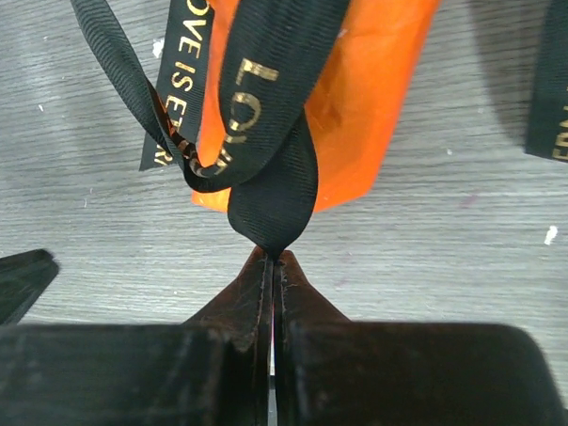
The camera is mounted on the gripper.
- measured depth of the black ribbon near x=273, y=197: 121 millimetres
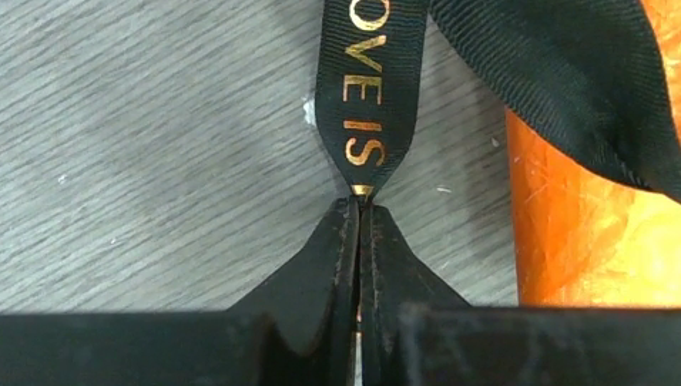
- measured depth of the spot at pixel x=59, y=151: 148 millimetres
